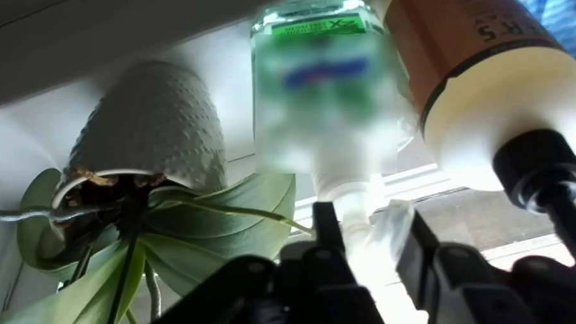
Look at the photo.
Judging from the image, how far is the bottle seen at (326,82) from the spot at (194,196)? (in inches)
3.0 inches

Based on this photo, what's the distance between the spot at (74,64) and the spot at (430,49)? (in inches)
8.7 inches

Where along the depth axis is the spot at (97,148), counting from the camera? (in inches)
8.5 inches

